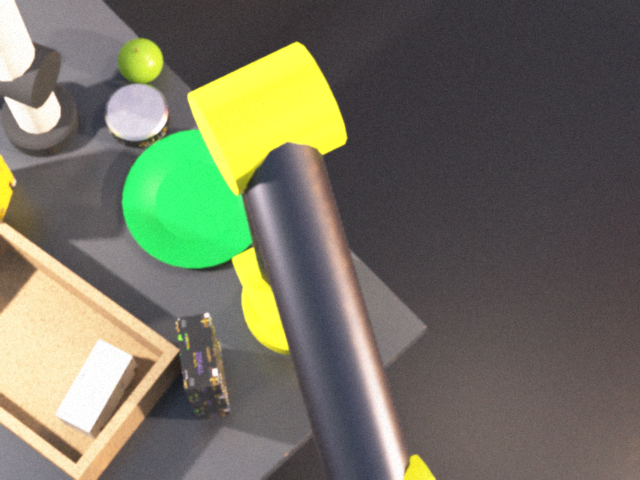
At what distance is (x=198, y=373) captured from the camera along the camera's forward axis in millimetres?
1749

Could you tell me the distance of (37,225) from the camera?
6.512 feet

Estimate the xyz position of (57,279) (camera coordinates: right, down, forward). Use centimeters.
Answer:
(-33.8, 5.1, 192.1)

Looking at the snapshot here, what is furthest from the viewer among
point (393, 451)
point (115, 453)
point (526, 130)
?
point (526, 130)

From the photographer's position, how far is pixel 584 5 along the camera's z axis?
10.158 feet

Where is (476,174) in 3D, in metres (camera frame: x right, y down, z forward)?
(0.313, -0.131, 2.979)

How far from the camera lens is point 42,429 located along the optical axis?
189.2cm

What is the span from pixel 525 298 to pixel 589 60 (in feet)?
1.742

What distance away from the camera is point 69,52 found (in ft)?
6.782

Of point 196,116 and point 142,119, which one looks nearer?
point 196,116

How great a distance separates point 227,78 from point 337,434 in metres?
0.347

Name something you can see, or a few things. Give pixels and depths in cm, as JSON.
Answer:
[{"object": "box", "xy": [97, 390], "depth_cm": 185.0}]

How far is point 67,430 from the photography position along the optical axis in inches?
74.44

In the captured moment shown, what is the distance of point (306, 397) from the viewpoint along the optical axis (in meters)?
1.376

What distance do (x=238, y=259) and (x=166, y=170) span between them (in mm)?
258

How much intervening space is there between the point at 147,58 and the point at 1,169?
0.810 feet

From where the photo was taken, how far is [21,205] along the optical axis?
1.995m
